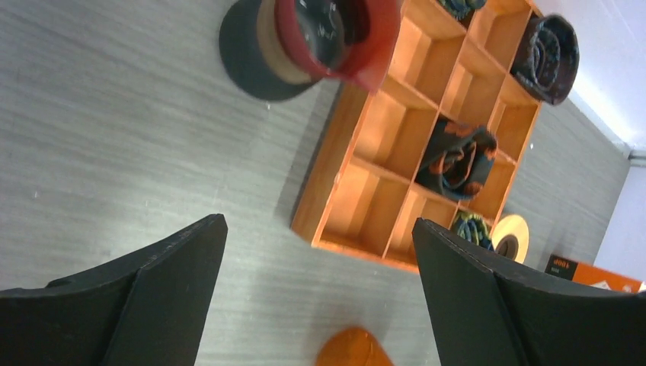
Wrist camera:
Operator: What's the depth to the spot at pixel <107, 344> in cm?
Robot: Roughly 6.8 cm.
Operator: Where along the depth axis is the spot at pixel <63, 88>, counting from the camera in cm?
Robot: Roughly 22.8 cm.
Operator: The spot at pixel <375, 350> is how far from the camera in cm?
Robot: Roughly 38.0 cm.
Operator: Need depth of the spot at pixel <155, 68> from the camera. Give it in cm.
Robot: Roughly 25.2 cm.
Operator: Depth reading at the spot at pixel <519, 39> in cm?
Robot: Roughly 38.3 cm.
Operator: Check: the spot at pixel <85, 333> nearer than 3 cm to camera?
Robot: No.
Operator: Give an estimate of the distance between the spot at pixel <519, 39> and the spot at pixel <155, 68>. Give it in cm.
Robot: Roughly 39.2 cm.
